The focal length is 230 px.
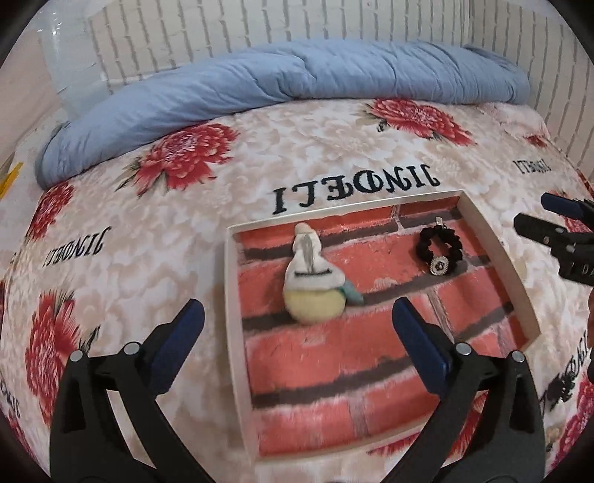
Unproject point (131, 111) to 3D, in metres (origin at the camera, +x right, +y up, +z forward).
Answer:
(-0.451, 0.343, 0.436)

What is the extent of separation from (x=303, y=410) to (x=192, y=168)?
0.416 m

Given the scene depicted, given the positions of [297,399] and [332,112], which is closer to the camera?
[297,399]

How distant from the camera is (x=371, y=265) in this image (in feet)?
0.801

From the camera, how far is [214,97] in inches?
18.44

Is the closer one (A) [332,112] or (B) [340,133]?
(B) [340,133]

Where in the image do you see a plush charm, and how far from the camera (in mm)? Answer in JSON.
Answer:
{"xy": [312, 294], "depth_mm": 191}

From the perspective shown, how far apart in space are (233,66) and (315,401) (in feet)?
2.247

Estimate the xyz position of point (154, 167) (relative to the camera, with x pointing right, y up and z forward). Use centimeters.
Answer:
(-30.8, 15.0, 41.1)

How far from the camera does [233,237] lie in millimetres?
254

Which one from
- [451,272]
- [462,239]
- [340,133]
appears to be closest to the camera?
[451,272]

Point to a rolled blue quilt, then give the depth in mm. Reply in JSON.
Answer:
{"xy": [297, 81], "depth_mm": 482}

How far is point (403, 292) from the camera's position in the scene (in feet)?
0.725

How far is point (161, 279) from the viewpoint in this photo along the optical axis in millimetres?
248

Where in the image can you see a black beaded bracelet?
[439,246]

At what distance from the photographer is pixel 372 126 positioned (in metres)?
0.436

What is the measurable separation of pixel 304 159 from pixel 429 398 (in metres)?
0.373

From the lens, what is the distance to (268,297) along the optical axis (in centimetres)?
23.0

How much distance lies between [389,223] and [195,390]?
293 millimetres

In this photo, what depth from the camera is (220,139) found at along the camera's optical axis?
1.476 feet

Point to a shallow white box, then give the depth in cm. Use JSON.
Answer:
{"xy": [232, 297], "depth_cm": 21.1}
